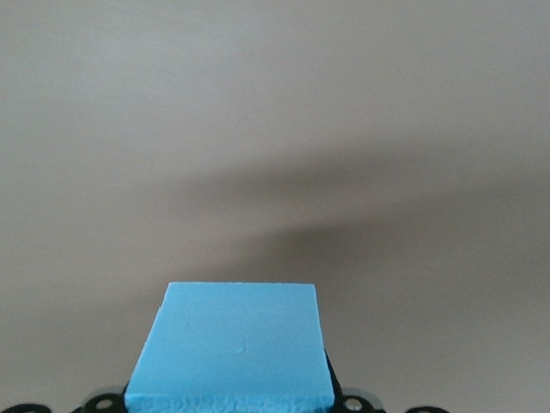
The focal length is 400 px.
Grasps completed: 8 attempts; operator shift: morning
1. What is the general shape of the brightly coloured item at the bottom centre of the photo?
Block-like, with flat faces
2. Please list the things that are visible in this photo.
Blue block, black gripper parts, plain greyish surface
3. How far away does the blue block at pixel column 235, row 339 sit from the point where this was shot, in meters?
0.131
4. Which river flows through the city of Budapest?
The Danube
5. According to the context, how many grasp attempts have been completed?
8 attempts
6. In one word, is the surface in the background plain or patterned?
Plain
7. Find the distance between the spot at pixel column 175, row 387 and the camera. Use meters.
0.110
